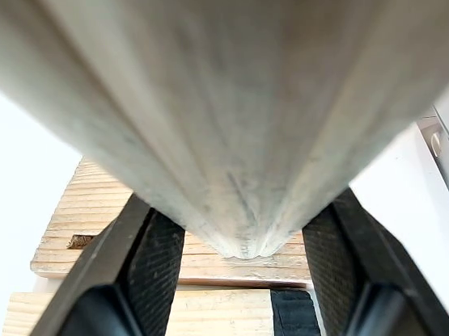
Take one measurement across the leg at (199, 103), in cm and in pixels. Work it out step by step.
Real span ≈ 7.7 cm
Endpoints: (16, 103), (432, 103)
Span in pixels = 432 − 16 = 416 px
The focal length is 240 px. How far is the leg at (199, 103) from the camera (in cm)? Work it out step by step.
Depth = focal length × real span / span in pixels = 240 × 7.7 / 416 = 4.4 cm
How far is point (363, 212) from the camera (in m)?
0.066
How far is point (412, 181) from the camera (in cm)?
21.4
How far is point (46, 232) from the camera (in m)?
0.214
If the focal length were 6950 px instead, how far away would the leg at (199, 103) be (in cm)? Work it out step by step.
Depth = focal length × real span / span in pixels = 6950 × 7.7 / 416 = 128.6 cm
